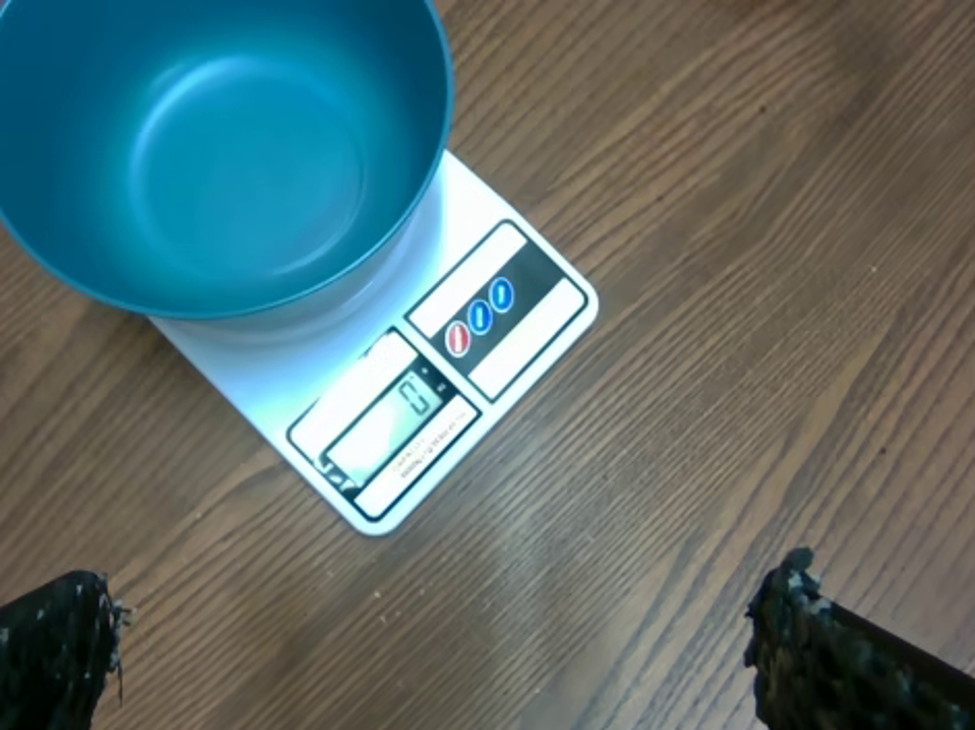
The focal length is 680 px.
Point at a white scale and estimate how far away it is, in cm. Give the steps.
Position in the image: (377, 373)
Opposite edges: (263, 433), (500, 196)
Size in pixels = sqrt((500 - 263)**2 + (433 - 196)**2) = 335 px
Actual size ~ 15.2 cm
Depth = focal length * actual size / size in pixels = 680 * 15.2 / 335 = 30.9 cm
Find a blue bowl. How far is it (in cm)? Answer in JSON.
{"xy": [212, 133], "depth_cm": 29.6}
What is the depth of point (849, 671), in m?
0.075
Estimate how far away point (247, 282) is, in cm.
28.3
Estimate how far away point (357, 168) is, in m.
0.295
